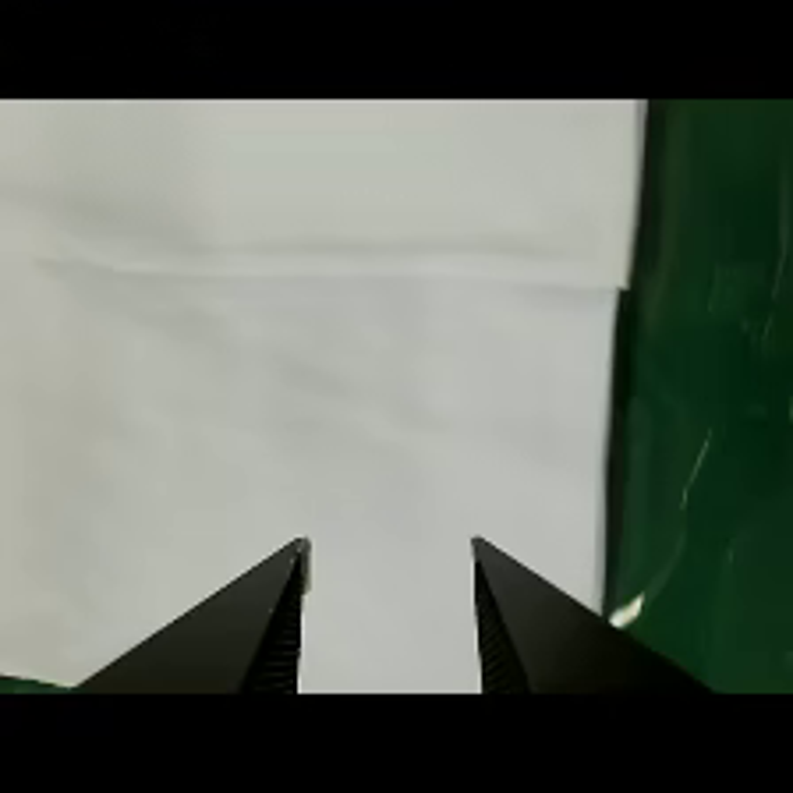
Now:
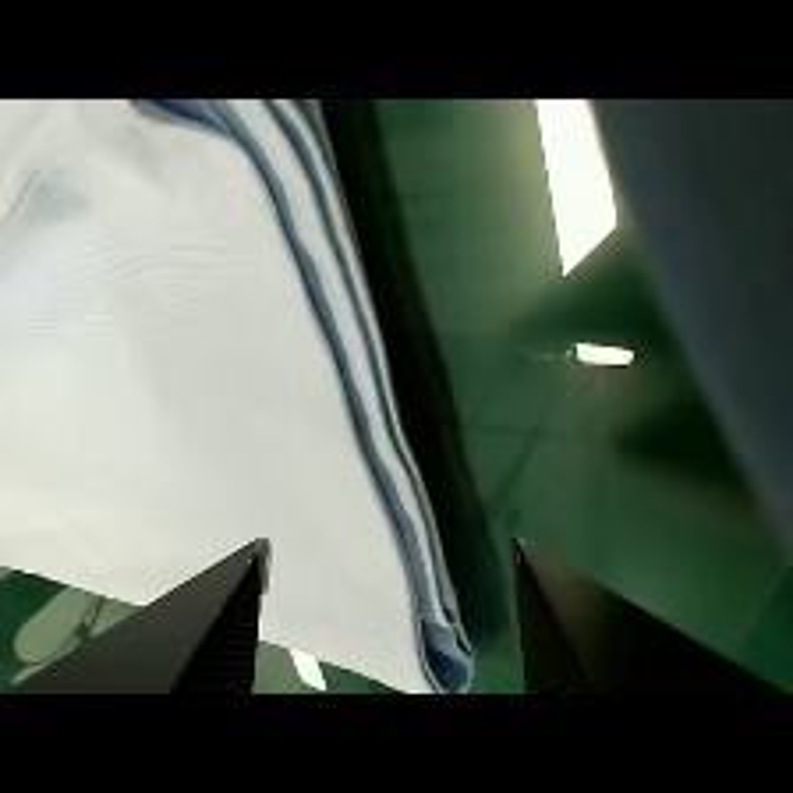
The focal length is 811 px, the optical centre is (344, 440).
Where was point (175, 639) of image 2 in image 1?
on the gripper
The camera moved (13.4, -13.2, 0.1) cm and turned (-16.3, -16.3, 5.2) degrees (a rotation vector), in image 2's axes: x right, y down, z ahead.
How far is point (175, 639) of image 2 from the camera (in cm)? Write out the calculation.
Same point in image 1: it moves with the camera, so can't triangulate
Depth ≈ 12.1 cm
